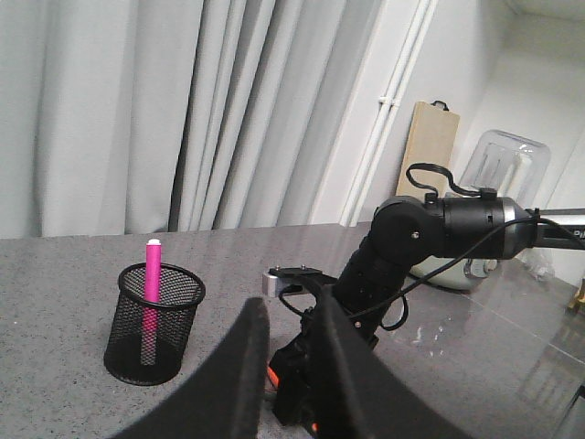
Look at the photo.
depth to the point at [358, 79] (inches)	40.4
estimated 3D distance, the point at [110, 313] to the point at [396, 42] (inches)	34.0
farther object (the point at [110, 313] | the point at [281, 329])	point at [281, 329]
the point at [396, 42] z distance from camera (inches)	42.1
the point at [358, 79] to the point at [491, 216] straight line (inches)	27.7
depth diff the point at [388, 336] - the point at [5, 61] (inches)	6.7
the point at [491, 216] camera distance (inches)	15.1
